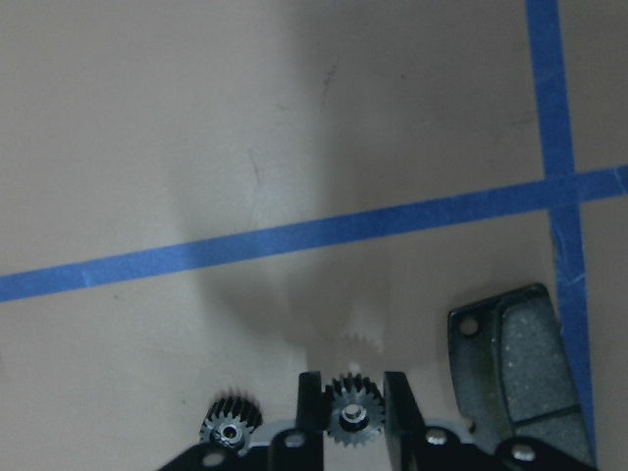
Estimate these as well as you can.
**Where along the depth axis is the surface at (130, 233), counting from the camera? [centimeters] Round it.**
16

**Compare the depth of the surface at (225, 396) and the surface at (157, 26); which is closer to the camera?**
surface at (157, 26)

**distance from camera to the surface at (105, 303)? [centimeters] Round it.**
17

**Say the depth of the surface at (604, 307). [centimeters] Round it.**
16

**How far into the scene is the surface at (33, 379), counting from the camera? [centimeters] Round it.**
18

